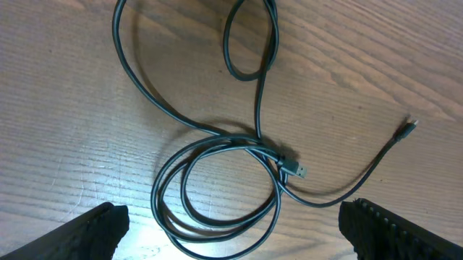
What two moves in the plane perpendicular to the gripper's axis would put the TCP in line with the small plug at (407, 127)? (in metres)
0.216 m right, 0.051 m down

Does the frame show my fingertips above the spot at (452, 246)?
yes

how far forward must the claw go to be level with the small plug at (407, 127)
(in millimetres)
190 mm

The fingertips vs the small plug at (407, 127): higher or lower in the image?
lower

